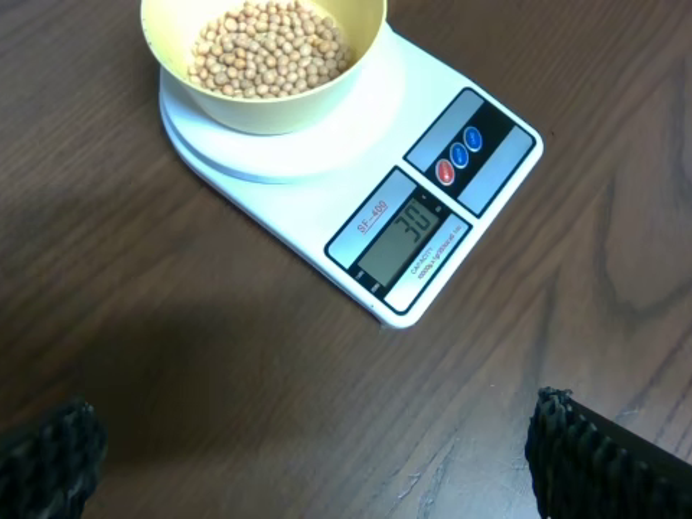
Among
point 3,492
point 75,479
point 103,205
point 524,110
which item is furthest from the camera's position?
point 524,110

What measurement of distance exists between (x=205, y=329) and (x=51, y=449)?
17.0 cm

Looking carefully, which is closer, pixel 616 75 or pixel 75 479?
pixel 75 479

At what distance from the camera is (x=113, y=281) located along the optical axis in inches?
10.02

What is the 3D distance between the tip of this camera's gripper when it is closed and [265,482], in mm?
153

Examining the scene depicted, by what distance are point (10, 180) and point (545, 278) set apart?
1.060 ft

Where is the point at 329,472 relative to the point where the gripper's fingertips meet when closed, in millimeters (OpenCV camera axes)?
(-2, 70, 134)

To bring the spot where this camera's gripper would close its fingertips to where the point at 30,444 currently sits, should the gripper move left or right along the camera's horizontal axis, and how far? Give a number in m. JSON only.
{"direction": "left", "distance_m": 0.047}

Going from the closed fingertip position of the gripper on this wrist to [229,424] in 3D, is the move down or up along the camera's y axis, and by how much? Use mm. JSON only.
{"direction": "down", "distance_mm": 49}

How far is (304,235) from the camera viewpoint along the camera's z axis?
249 millimetres

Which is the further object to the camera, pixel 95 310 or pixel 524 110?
pixel 524 110

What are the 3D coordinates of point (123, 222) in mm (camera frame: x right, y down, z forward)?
(-131, -22, 267)

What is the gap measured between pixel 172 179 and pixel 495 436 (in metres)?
0.23

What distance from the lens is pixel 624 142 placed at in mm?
309

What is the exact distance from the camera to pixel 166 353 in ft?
0.80

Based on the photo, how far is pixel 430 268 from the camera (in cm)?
25.3

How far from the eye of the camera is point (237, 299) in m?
0.26

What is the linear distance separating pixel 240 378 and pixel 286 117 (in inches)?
5.28

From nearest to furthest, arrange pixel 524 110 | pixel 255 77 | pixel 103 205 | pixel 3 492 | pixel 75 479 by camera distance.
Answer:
pixel 3 492
pixel 75 479
pixel 255 77
pixel 103 205
pixel 524 110

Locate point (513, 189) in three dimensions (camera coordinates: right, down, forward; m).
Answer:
(0.097, -0.040, 0.276)

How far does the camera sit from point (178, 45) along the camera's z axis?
0.801 ft

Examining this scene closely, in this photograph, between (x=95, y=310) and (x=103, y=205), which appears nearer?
(x=95, y=310)

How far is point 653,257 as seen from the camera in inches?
11.08

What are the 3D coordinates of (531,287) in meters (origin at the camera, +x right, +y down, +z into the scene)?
(0.104, 0.016, 0.269)

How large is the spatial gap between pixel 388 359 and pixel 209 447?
101mm

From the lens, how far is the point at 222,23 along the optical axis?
0.26m

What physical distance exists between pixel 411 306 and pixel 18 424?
0.21 metres
